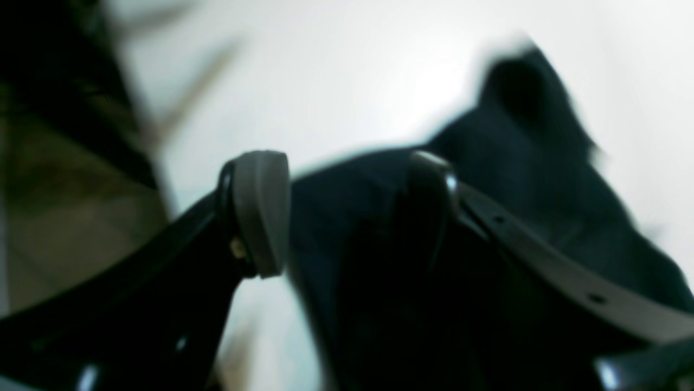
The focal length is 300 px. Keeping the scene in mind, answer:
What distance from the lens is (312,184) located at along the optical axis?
0.19 m

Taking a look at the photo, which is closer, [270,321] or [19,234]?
[270,321]

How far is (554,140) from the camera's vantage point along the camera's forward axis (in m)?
0.20

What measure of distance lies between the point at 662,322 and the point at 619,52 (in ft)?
0.90

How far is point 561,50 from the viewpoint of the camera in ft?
0.76

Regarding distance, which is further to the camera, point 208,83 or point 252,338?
point 208,83

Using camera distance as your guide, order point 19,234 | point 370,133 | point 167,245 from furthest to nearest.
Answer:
point 19,234 > point 370,133 > point 167,245

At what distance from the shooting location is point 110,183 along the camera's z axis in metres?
1.18

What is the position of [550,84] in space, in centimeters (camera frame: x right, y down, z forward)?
(14.9, -8.2, 21.8)

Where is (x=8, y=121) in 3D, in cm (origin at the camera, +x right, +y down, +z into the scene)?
(-153.4, -33.4, 131.1)

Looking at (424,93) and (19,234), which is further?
(19,234)

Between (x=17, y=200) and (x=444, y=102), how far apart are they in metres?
1.72

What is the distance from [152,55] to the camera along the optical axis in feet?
0.87

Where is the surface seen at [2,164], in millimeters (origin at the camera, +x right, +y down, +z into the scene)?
(-1482, -133, 1245)

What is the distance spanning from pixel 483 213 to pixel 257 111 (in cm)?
20.4

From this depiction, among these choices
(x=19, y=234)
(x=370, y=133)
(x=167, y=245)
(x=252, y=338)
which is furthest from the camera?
(x=19, y=234)

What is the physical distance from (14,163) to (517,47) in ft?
6.07

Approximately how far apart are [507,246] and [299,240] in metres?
0.13

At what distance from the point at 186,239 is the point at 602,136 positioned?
26.2cm

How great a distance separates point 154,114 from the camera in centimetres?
24.4

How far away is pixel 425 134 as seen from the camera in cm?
21.8

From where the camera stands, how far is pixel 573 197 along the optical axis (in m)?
0.18

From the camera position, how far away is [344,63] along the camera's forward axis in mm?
244
